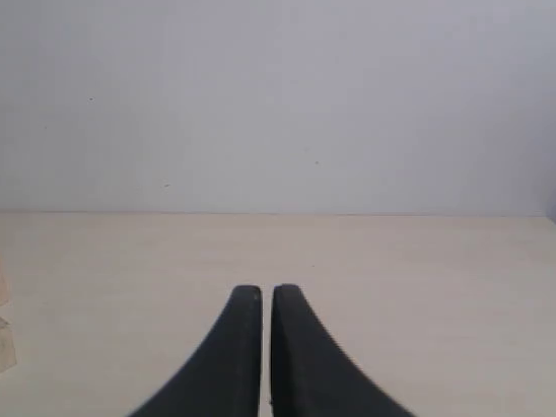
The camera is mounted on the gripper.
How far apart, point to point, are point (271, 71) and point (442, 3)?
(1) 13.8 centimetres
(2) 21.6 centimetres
2
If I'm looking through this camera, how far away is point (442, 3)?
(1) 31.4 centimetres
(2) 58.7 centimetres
2
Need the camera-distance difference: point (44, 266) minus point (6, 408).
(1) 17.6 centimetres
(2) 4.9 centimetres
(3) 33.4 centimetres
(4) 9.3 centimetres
1
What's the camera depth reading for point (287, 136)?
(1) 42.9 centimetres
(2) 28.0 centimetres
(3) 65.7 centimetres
3
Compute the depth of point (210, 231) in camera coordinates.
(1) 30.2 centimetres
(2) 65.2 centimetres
2
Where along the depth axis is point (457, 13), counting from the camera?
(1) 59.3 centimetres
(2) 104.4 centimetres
1
